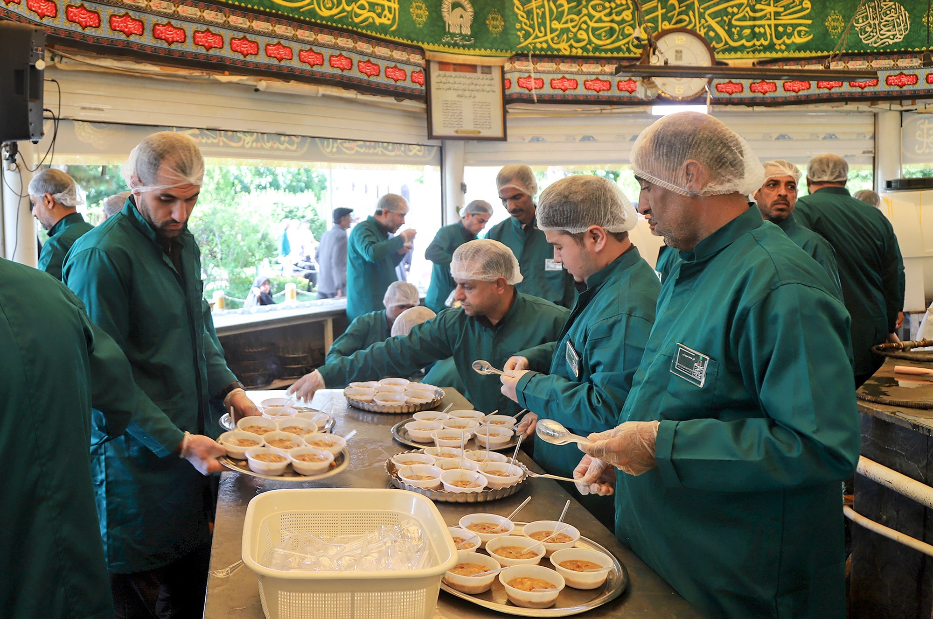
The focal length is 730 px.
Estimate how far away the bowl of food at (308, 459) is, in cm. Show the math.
Endpoints: (289, 455), (333, 459)
Real size ≈ 13.7 cm
Apparent size = √((333 − 289)² + (459 − 455)²) = 44 px
Distance from the camera = focal length × real size / apparent size = 730 × 13.7 / 44 = 227.3 cm
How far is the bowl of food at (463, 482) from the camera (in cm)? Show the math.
Endpoints: (440, 480), (487, 481)
Real size ≈ 13.5 cm
Apparent size = √((487 − 440)² + (481 − 480)²) = 47 px
Distance from the camera = focal length × real size / apparent size = 730 × 13.5 / 47 = 209.7 cm
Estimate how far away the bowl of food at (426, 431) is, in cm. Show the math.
Endpoints: (404, 426), (442, 426)
Real size ≈ 13.5 cm
Apparent size = 442 − 404 = 38 px
Distance from the camera = focal length × real size / apparent size = 730 × 13.5 / 38 = 259.3 cm
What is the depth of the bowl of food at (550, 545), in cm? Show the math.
Endpoints: (523, 534), (579, 534)
Real size ≈ 14.0 cm
Apparent size = 579 − 523 = 56 px
Distance from the camera = focal length × real size / apparent size = 730 × 14.0 / 56 = 182.5 cm
